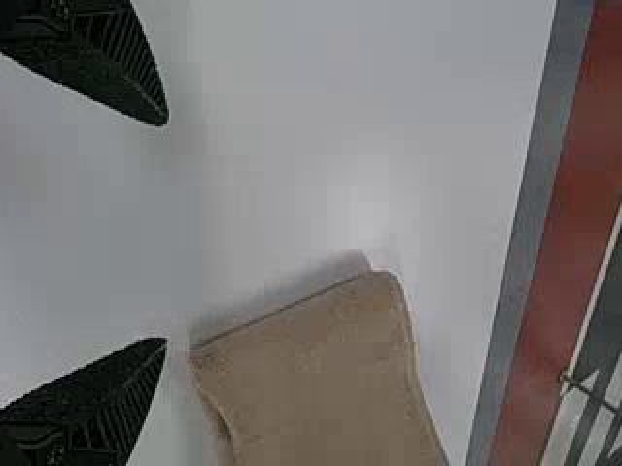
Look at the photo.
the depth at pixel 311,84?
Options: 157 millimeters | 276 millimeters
276 millimeters

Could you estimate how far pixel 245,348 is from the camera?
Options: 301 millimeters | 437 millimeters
301 millimeters

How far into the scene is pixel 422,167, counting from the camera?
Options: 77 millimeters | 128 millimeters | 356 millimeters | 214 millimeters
356 millimeters

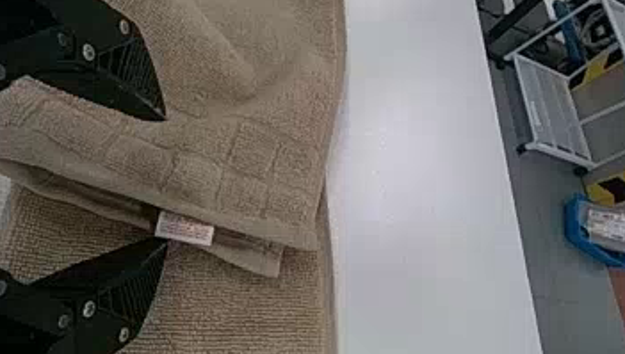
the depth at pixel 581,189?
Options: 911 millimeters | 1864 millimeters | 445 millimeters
1864 millimeters

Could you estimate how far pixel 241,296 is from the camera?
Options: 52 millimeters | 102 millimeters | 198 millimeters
198 millimeters

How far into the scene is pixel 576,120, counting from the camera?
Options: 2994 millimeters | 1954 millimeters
1954 millimeters

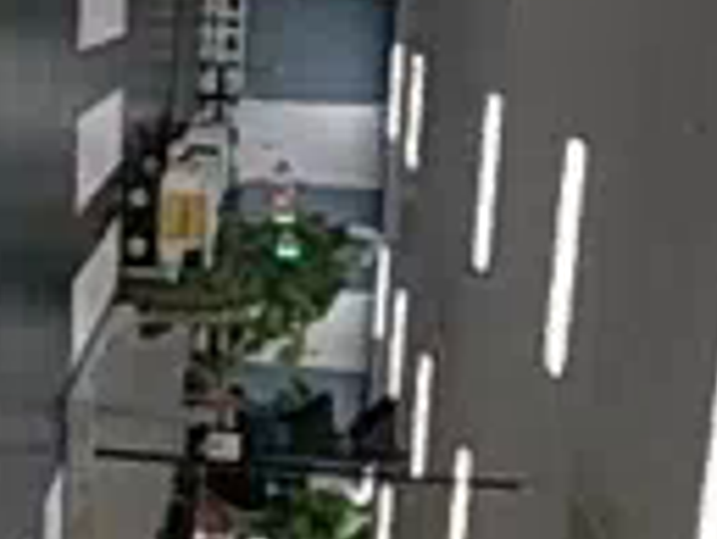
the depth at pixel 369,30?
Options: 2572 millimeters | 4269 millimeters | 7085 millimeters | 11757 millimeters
11757 millimeters

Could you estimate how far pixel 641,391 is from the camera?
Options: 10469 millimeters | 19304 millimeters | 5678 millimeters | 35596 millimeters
5678 millimeters

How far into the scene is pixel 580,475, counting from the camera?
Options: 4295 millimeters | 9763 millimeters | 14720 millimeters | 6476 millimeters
6476 millimeters

